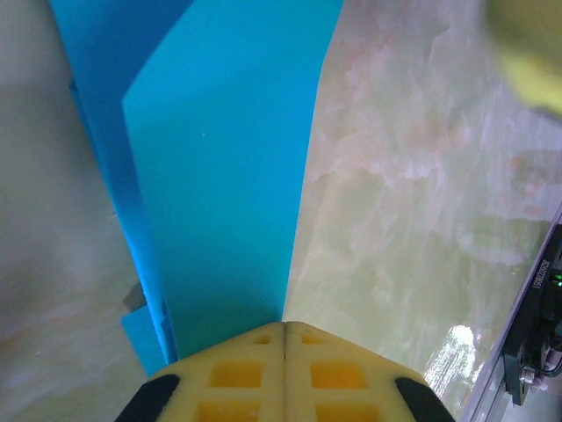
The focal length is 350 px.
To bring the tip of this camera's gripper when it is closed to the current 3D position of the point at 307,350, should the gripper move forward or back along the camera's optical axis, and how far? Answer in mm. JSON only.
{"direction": "back", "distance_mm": 21}

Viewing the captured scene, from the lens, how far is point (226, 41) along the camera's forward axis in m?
0.065

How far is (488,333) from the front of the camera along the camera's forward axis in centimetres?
24.1

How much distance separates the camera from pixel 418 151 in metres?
0.144

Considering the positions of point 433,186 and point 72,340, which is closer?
point 72,340

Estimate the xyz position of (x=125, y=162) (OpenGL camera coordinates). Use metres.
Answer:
(-0.028, 0.009, -0.061)

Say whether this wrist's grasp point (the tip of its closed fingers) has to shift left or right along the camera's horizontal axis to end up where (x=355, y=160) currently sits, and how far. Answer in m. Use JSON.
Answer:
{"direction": "right", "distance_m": 0.023}

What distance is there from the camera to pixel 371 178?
12.2cm

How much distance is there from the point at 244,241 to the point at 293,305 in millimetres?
34

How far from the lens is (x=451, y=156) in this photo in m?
0.168

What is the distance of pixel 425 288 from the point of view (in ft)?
0.530

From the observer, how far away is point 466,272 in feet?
0.647

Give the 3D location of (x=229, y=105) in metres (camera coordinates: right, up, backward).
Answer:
(-0.010, 0.021, -0.068)

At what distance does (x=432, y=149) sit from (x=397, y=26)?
55mm

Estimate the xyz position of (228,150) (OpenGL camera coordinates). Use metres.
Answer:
(-0.011, 0.012, -0.070)

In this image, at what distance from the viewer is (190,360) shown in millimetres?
70

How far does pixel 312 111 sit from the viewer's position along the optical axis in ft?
0.271

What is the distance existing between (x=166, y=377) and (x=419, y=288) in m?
0.126

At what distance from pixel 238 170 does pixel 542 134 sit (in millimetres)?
327

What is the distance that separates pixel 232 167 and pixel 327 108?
45mm

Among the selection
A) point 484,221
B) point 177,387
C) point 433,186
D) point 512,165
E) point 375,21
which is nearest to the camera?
point 177,387

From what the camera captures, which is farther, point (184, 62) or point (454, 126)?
point (454, 126)

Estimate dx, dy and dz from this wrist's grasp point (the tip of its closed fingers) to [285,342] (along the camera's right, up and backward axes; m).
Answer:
(0.000, 0.000, 0.018)

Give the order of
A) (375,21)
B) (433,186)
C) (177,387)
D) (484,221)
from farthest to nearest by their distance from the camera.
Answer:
(484,221), (433,186), (375,21), (177,387)

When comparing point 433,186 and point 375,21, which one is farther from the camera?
point 433,186

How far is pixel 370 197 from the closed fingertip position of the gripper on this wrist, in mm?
53

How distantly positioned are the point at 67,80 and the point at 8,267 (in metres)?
0.032
